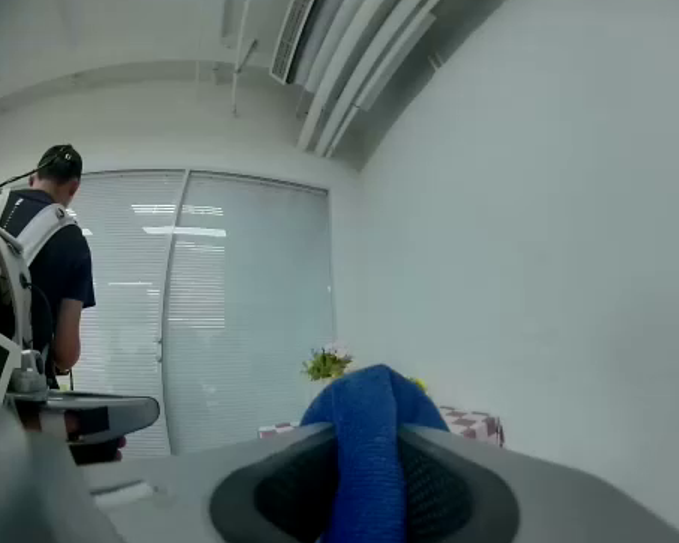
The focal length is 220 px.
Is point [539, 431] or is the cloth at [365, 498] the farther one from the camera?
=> point [539, 431]
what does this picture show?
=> it shows a gripper holding blue fabric in a white room, with a person in a dark shirt standing off to the left.
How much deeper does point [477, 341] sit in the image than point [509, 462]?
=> 700 mm
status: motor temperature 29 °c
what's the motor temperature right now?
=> 29 °c
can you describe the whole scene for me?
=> a gripper is holding a piece of blue fabric in a plain white room. behind it there are some flowers and a red and white checkered cloth, with glass panels and blinds at the back. on the left, a person in a dark t-shirt stands facing away, with some equipment strapped on, and there are pipes or ducts up by the ceiling.
